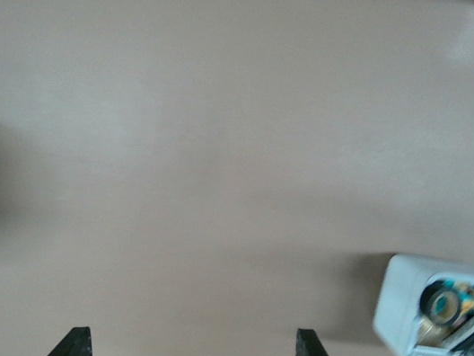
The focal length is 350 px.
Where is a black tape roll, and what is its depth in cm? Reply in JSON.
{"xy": [441, 303], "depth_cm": 46.7}
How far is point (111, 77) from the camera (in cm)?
53.4
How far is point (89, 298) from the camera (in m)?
0.598
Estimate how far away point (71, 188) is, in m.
0.564
